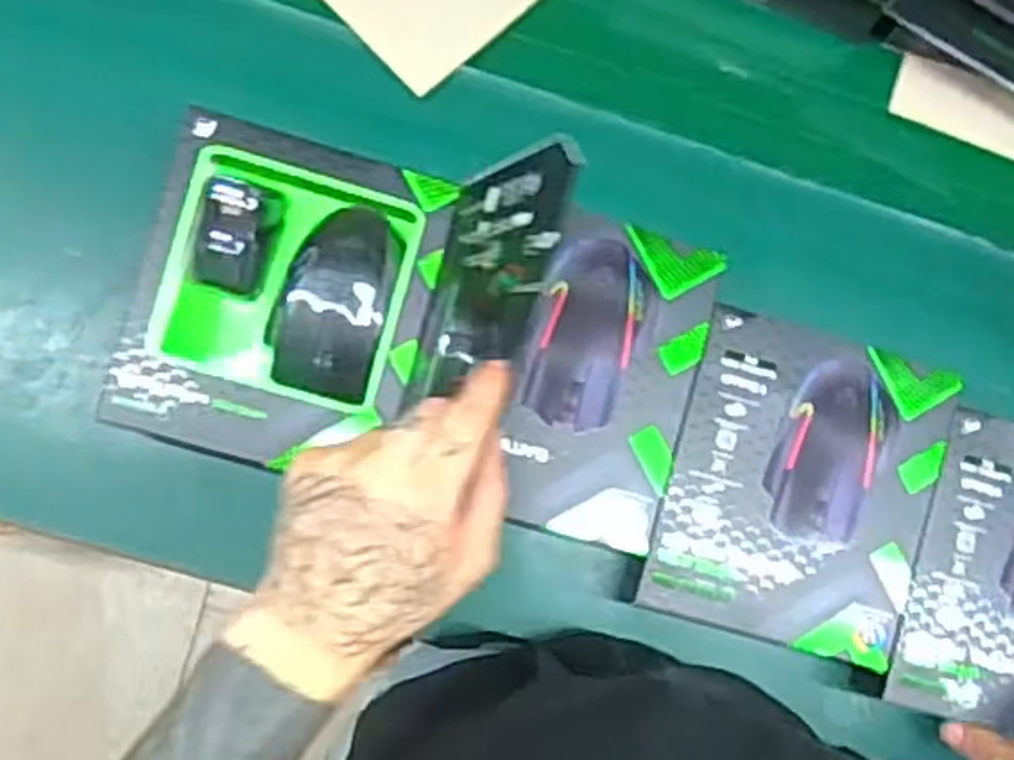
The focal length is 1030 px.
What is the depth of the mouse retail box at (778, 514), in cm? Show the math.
Edge pixels: (843, 340), (758, 640)
Physical size ≈ 19.1 cm
Apparent size = √((843 - 758)² + (640 - 340)²) = 312 px
Depth = focal length × physical size / apparent size = 1030 × 19.1 / 312 = 63.1 cm
